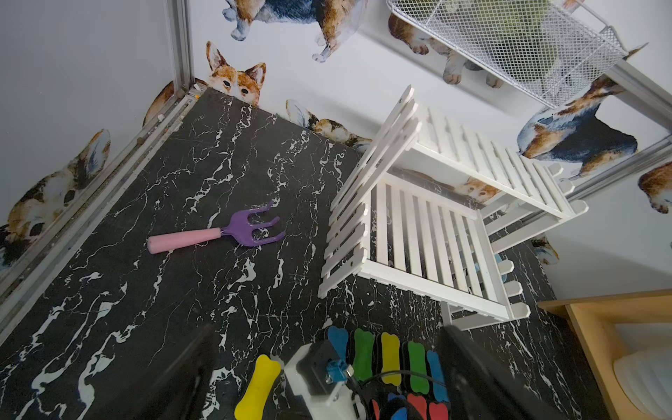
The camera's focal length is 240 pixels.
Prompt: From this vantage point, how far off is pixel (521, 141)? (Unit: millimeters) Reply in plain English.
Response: Judging by eye, pixel (521, 141) is 660 millimetres from the camera.

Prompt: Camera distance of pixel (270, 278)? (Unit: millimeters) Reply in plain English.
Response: Looking through the camera, pixel (270, 278) is about 412 millimetres away.

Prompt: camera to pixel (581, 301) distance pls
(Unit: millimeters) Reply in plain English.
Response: Seen from the camera, pixel (581, 301) lies at a depth of 566 millimetres.

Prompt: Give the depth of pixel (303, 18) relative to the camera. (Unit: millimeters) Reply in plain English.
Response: Seen from the camera, pixel (303, 18) lies at a depth of 499 millimetres.

